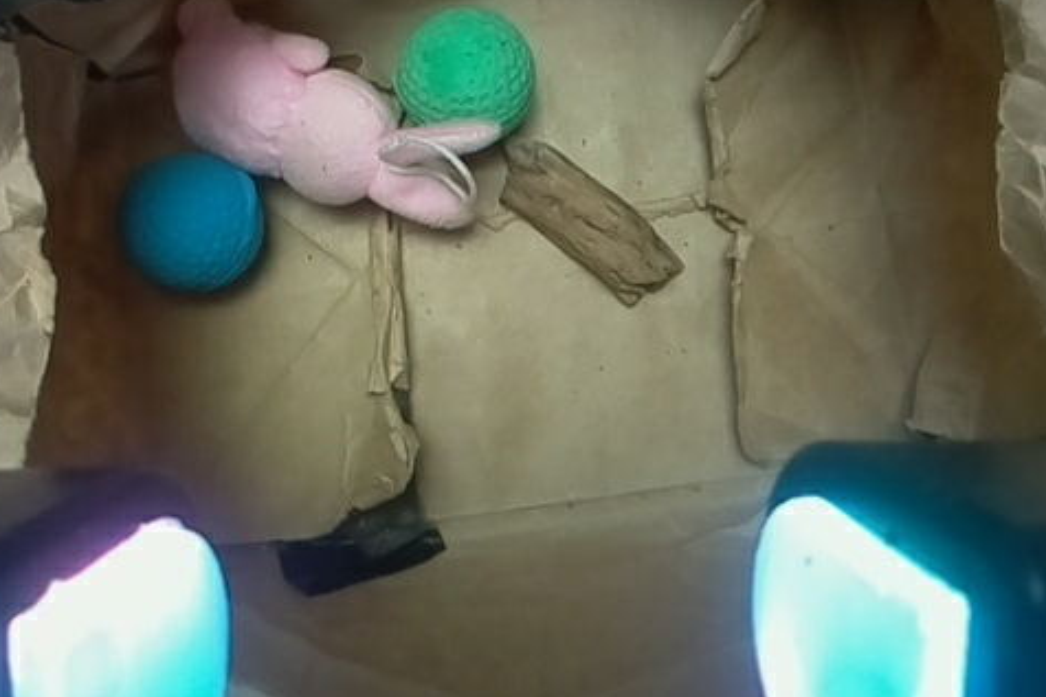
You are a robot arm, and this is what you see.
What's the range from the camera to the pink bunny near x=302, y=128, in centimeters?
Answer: 19.2 cm.
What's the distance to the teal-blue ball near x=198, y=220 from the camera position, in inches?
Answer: 7.8 in.
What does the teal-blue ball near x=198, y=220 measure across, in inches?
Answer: 1.5 in.
